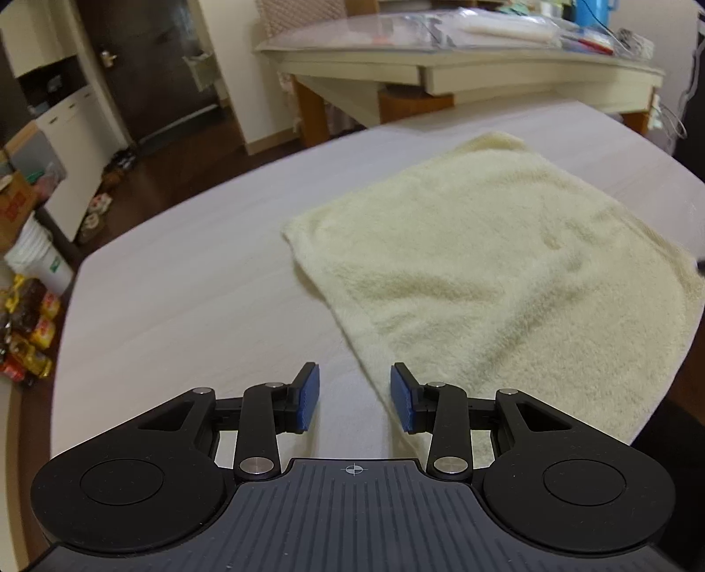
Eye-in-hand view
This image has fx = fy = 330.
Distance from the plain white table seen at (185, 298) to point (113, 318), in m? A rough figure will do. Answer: 0.09 meters
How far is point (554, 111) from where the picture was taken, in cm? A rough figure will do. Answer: 37 centimeters
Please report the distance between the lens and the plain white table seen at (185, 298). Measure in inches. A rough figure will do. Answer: 10 inches
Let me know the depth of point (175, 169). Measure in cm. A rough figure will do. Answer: 192 centimeters
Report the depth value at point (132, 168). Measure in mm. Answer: 2189 millimeters
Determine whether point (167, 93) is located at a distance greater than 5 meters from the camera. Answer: No
